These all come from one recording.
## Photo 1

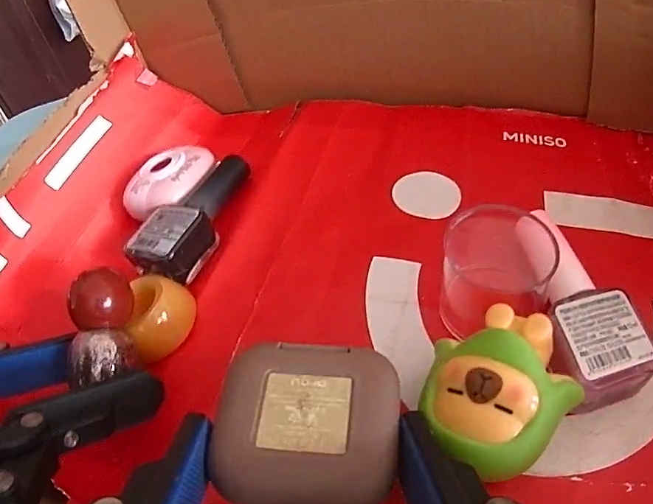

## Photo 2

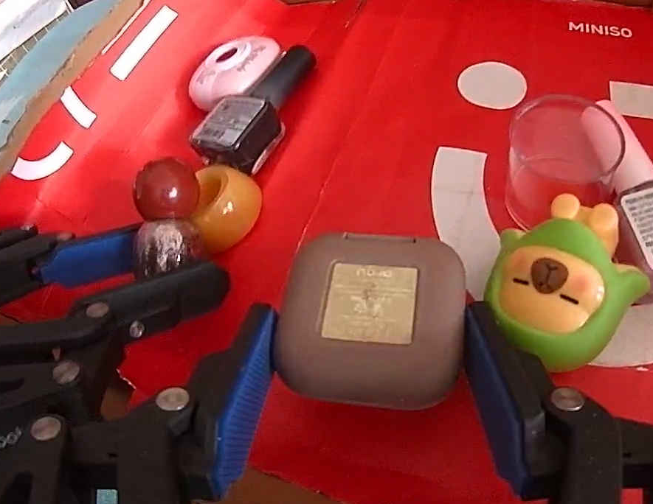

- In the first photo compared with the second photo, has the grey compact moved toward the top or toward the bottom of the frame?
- toward the bottom
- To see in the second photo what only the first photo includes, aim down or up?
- up
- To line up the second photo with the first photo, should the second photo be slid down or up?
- down
